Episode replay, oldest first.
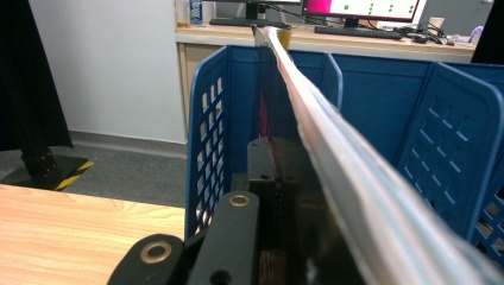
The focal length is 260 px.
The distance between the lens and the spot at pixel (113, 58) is 1357 millimeters.
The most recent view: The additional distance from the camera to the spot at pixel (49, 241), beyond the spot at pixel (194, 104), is 213 millimeters.
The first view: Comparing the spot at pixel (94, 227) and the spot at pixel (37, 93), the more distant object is the spot at pixel (37, 93).
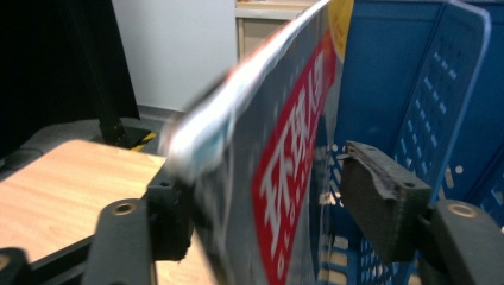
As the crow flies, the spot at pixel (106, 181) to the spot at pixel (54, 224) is 93 millimeters.
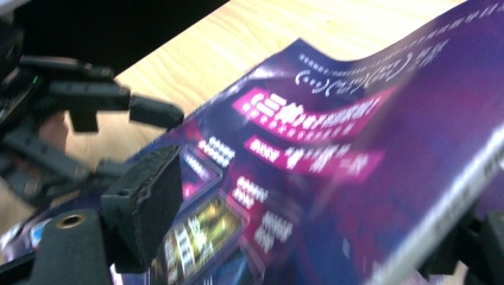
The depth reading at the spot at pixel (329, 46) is 257 millimeters.
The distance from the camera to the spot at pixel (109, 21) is 1112 millimeters.
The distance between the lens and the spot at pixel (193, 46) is 330 millimeters.
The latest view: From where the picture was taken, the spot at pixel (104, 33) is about 1126 millimeters away.
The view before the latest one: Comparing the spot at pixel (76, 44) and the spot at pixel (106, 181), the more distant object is the spot at pixel (76, 44).
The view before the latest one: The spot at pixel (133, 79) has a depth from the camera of 1681 millimeters.
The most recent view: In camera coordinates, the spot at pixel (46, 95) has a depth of 166 millimeters.
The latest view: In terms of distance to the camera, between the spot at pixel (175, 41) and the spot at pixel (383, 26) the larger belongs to the spot at pixel (175, 41).
